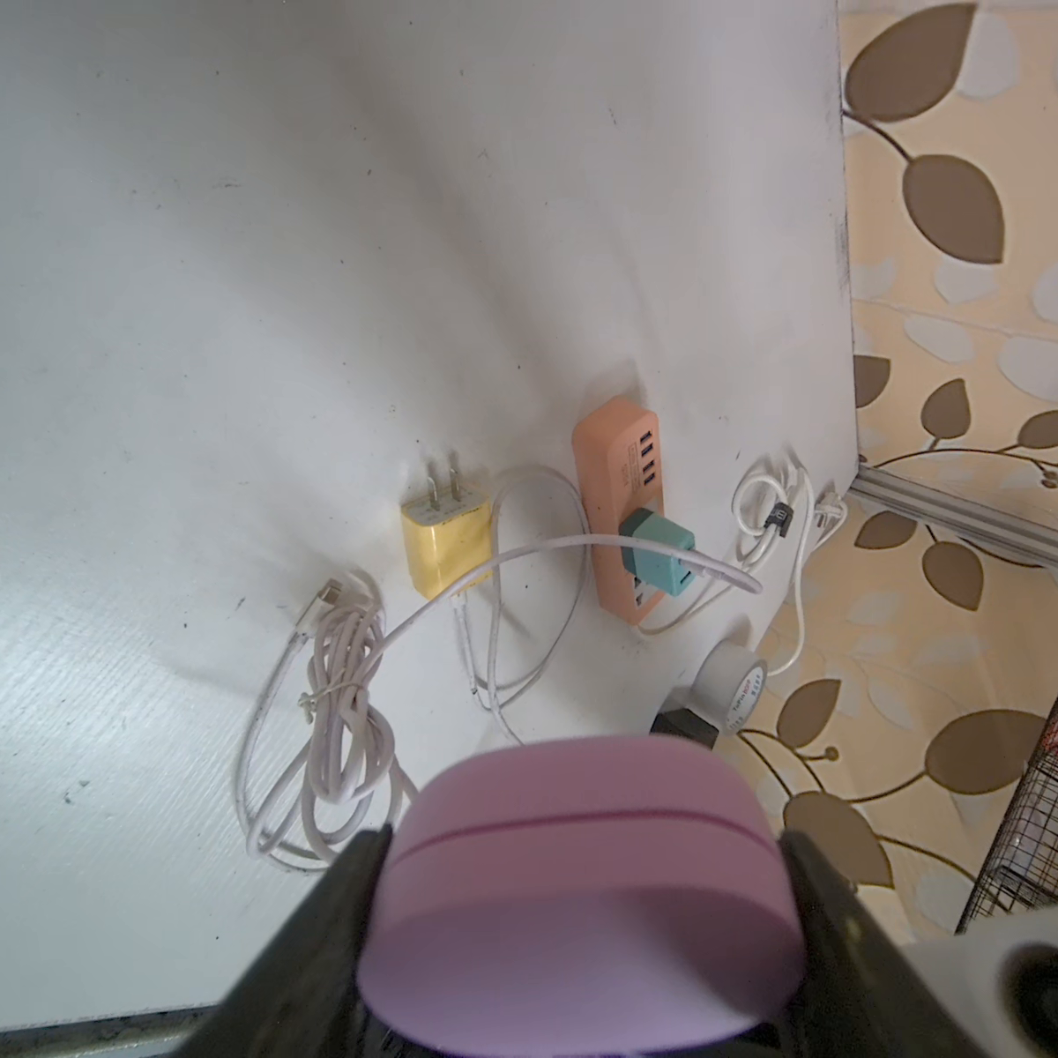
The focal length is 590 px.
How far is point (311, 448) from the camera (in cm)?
24.9
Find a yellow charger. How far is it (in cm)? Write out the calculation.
Position in the image: (446, 519)
Endpoints: (403, 539), (490, 525)
Apparent size = sqrt((490 - 403)^2 + (539 - 525)^2) = 88 px
True size ≈ 4.3 cm
Depth = focal length * true size / apparent size = 590 * 4.3 / 88 = 28.8 cm
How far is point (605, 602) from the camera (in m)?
0.449
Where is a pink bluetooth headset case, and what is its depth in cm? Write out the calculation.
Position in the image: (587, 909)
Endpoints: (372, 906), (789, 886)
Apparent size = sqrt((789 - 372)^2 + (906 - 886)^2) = 417 px
True size ≈ 5.3 cm
Depth = focal length * true size / apparent size = 590 * 5.3 / 417 = 7.5 cm
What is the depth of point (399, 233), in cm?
24.4
